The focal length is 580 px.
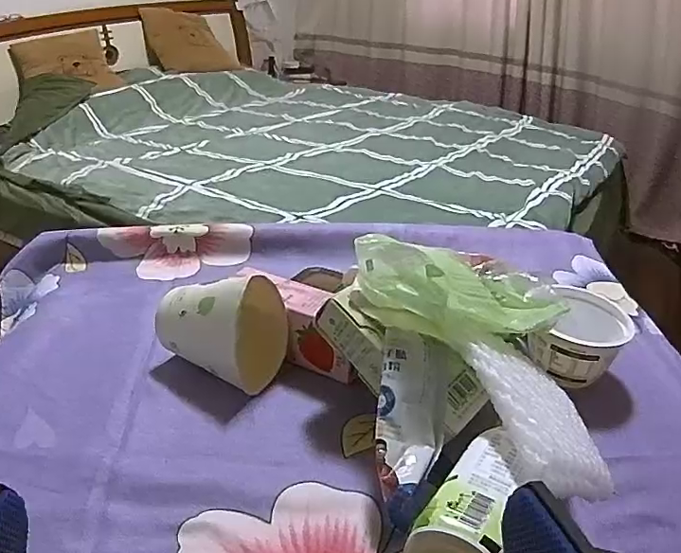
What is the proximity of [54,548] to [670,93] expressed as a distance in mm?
3163

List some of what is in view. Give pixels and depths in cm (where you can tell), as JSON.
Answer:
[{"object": "purple tablecloth", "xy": [92, 429], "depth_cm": 36.0}, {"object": "tipped paper cup", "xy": [224, 331], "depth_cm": 38.6}, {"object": "milk pouch", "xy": [419, 401], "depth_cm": 33.6}, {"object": "crumpled green plastic bag", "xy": [442, 301], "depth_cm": 36.1}, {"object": "green-labelled bottle", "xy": [456, 533], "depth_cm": 23.9}, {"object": "white bowl", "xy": [584, 339]}]

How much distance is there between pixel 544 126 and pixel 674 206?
41.61 inches

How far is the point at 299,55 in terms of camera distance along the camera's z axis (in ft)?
11.917

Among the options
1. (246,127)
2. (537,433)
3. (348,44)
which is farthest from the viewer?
(348,44)

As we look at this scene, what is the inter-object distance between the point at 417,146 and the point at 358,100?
31.57 inches

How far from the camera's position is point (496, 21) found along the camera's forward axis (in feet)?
9.721

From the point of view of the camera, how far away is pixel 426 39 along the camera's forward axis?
319.1 centimetres

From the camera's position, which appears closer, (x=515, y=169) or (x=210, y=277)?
(x=210, y=277)

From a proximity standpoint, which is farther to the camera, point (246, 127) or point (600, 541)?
point (246, 127)

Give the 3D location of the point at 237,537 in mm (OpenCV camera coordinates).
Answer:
(-54, 142, 292)

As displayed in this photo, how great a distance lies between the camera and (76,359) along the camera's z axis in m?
0.430

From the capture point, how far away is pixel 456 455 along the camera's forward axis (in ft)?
1.189

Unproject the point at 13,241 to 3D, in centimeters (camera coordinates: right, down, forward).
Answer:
(-96.7, -12.2, 154.7)

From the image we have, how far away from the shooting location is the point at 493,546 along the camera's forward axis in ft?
0.768

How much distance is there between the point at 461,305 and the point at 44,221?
1.372m

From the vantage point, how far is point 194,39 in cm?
260.6

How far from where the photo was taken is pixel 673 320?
2135mm
